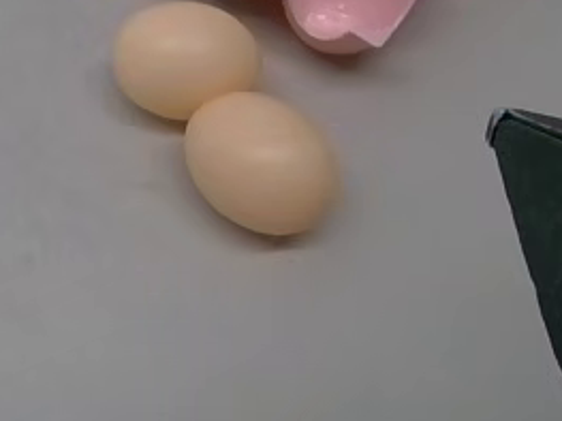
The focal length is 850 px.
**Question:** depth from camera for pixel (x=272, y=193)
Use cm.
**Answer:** 23.2 cm

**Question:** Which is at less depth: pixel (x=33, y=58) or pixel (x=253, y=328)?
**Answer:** pixel (x=253, y=328)

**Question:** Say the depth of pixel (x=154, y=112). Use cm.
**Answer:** 25.5 cm

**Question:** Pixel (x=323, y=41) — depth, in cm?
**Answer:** 28.7 cm

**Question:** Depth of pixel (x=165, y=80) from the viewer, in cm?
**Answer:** 24.8 cm

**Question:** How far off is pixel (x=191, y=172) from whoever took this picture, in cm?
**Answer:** 24.0 cm

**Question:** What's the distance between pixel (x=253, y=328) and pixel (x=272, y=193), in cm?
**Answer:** 3.6 cm

